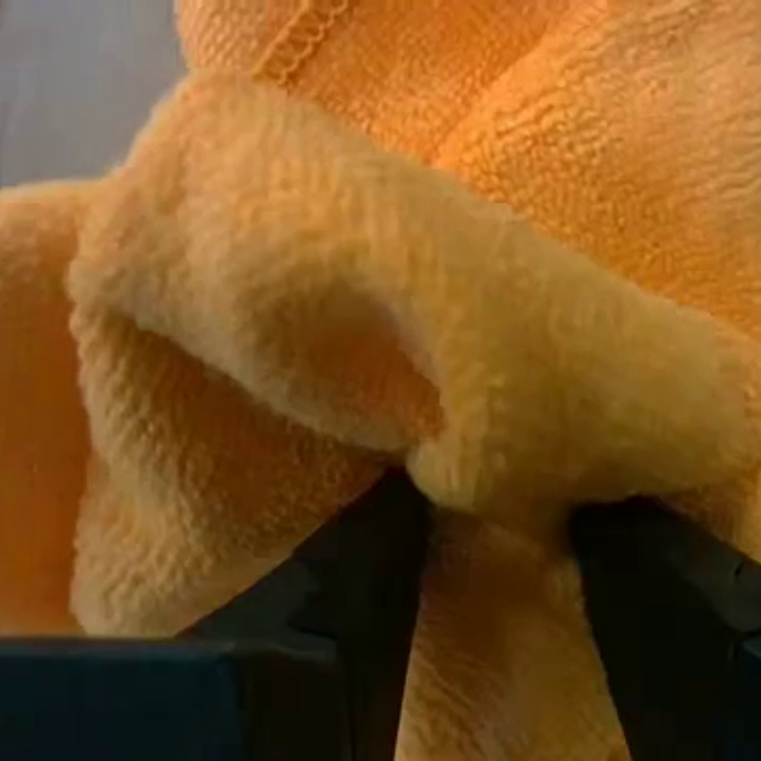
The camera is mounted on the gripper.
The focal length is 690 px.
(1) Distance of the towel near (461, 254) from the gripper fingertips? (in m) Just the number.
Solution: 0.048
